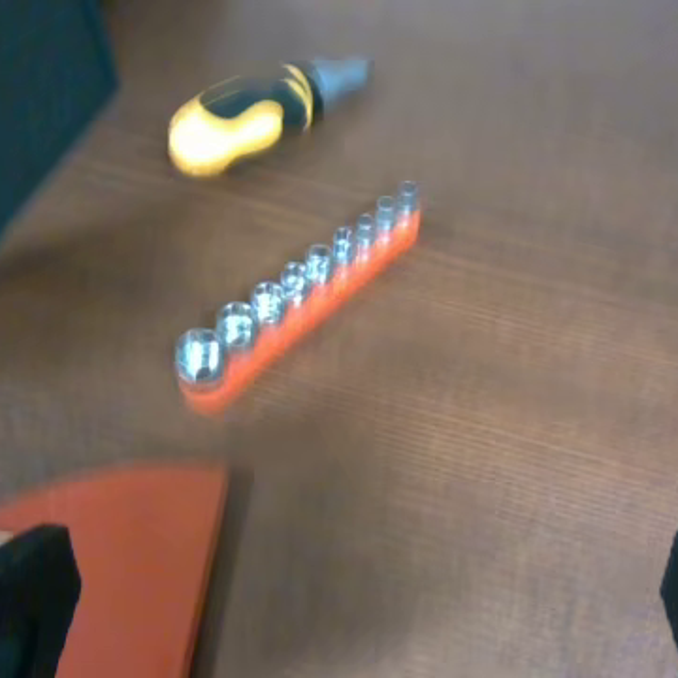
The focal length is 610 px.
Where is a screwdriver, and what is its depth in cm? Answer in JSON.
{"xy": [230, 123], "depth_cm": 25.3}
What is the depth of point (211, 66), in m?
0.320
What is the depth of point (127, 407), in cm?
21.1
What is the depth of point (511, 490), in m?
0.204
